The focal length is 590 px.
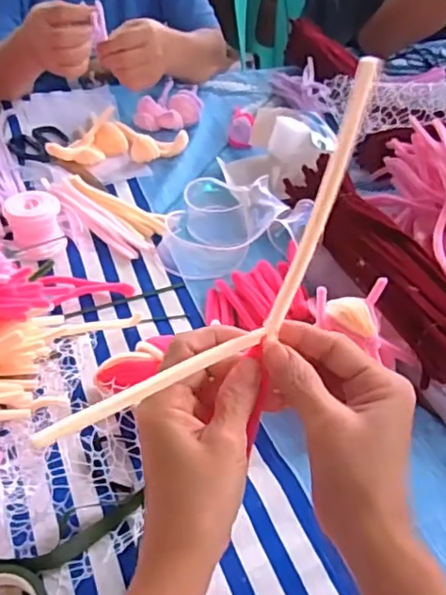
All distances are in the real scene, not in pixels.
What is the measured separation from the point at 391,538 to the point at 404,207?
451 millimetres

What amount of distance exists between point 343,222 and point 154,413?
13.73 inches

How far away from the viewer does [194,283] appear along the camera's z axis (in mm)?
584

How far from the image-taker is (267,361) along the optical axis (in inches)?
12.18

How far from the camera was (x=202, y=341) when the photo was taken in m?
0.305

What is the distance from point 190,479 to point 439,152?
49.0cm

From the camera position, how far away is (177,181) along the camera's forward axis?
0.734 meters

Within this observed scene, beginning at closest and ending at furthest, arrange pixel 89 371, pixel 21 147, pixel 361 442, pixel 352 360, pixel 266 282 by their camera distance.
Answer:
pixel 361 442 < pixel 352 360 < pixel 89 371 < pixel 266 282 < pixel 21 147

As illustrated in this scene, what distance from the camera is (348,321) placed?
451 mm

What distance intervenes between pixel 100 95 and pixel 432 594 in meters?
0.821

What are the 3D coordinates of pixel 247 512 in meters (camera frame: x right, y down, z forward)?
(0.017, 0.149, 0.392)

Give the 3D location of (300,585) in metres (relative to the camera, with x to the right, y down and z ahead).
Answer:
(0.049, 0.182, 0.355)

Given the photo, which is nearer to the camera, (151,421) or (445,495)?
(151,421)

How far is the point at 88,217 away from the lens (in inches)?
25.12

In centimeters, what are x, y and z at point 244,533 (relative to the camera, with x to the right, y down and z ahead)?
(1.4, 15.9, 37.8)

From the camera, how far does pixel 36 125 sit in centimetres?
82.9

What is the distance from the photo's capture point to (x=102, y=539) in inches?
14.76

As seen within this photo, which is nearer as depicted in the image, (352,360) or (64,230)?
(352,360)

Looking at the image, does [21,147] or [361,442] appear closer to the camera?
[361,442]

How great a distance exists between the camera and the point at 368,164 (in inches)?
29.01

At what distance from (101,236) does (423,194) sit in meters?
0.339

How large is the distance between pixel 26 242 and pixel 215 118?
384 millimetres

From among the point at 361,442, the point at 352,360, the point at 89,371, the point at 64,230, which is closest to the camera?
the point at 361,442
